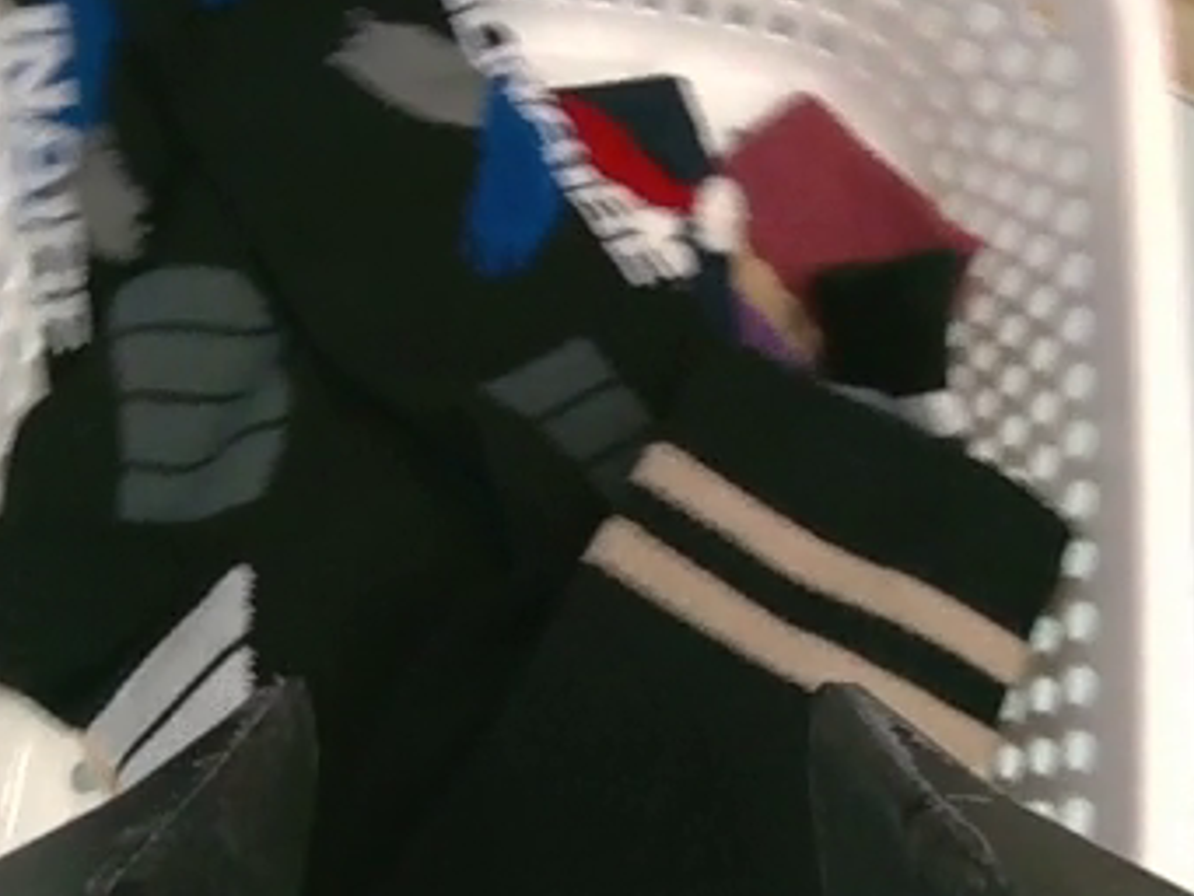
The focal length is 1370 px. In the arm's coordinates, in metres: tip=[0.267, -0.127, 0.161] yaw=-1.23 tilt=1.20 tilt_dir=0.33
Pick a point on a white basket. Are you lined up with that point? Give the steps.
White basket: pixel (1090, 124)
Going straight down, the gripper lands at: (553, 812)
Gap right in the picture ~ 0.104 m
Gap up in the picture ~ 0.133 m
Picture right, in the arm's axes = (cos(yaw), sin(yaw)) = (cos(-1.23), sin(-1.23)) = (0.334, -0.942)
Picture up, in the arm's axes = (-sin(yaw), cos(yaw)) = (0.942, 0.334)
Move = gap right * picture right + gap up * picture up = 0.104 * (0.334, -0.942) + 0.133 * (0.942, 0.334) = (0.160, -0.054) m
Goal = tip + move = (0.267, -0.127) + (0.160, -0.054) = (0.427, -0.181) m
Length of the move = sqrt(0.160**2 + (-0.054)**2) = 0.169 m
Lined up (within 0.02 m)? 0.169 >= 0.02, so no
